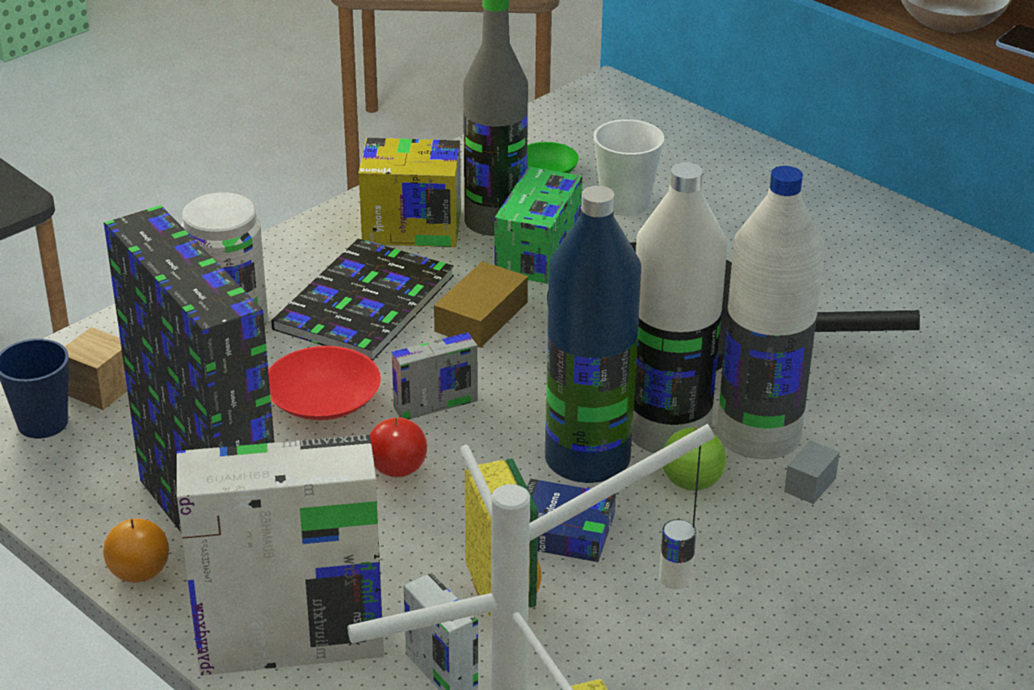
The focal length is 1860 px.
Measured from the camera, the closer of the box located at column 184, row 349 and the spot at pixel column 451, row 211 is the box located at column 184, row 349.
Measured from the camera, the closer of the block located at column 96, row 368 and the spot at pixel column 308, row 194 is the block located at column 96, row 368.
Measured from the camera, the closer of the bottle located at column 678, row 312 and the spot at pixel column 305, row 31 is the bottle located at column 678, row 312.
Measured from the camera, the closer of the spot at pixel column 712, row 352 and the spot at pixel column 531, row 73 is the spot at pixel column 712, row 352.
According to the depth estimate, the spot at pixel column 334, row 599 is 1.62 metres from the camera.
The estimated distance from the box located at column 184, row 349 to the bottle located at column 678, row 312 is 0.48 metres.
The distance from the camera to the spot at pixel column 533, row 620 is 1.71 metres.
